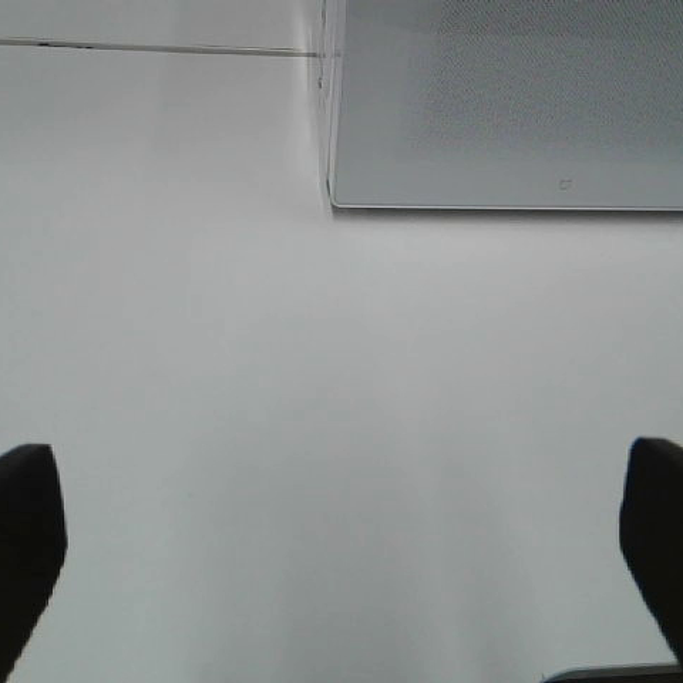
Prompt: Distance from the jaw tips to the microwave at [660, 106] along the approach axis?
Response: around 38.1 centimeters

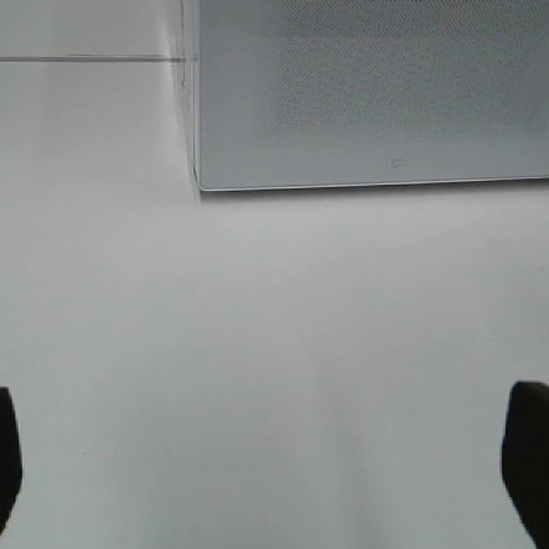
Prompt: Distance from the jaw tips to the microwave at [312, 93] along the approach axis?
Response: around 36.0 centimeters

